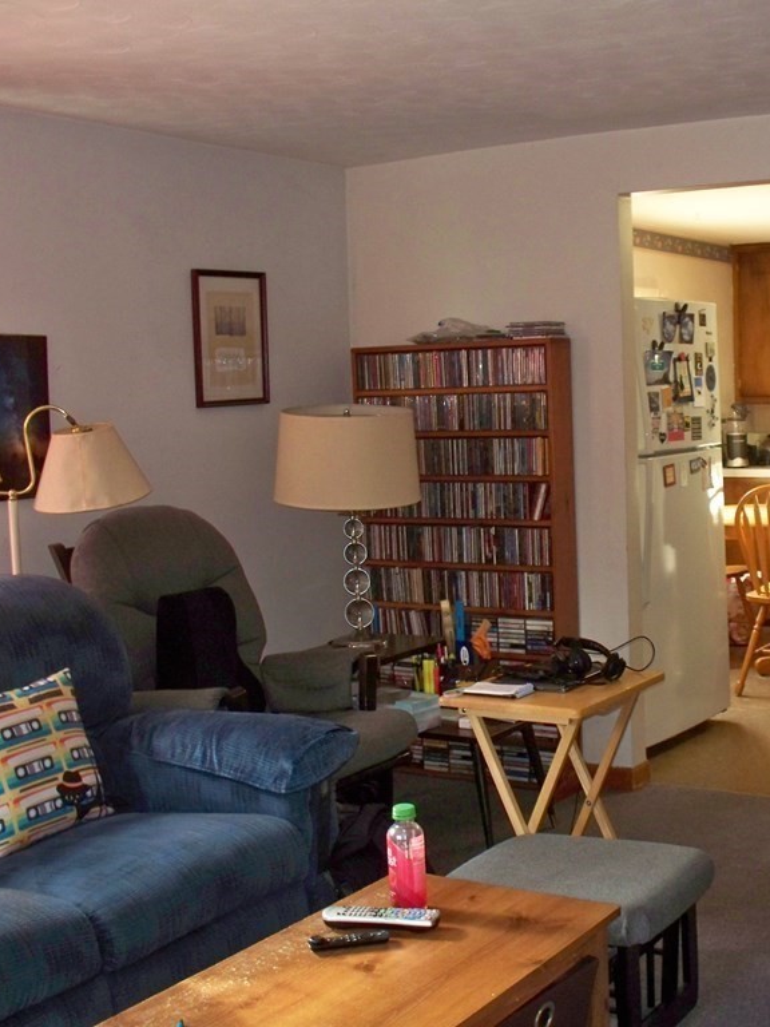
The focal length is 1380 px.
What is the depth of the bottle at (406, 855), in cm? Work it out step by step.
Opposite edges: (405, 802), (407, 908)
Actual span ≈ 20.4 cm
Apparent span = √((407 - 405)² + (908 - 802)²) = 106 px
Depth = focal length · actual span / apparent span = 1380 · 20.4 / 106 = 265.6 cm
